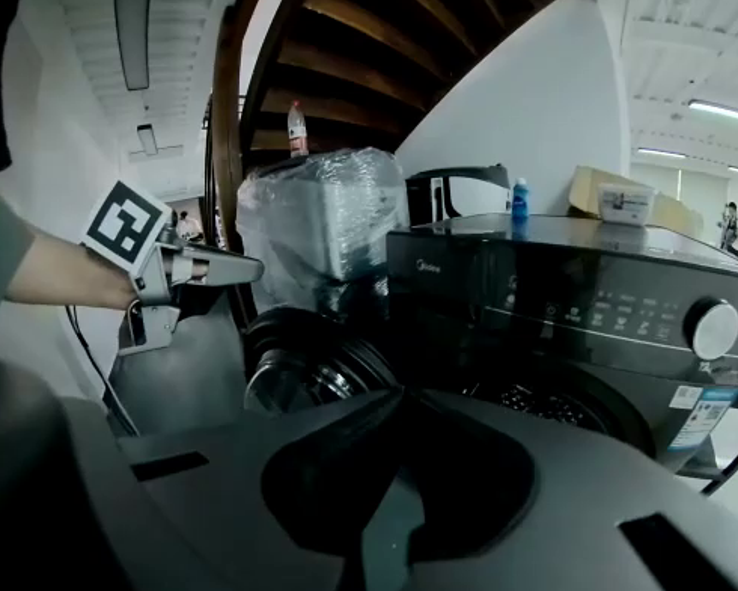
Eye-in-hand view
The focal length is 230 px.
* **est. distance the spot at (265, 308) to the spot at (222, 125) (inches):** 44.3
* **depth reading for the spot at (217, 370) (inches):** 55.7
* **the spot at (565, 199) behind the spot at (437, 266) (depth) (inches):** 29.1
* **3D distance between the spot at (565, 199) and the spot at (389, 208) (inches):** 50.5
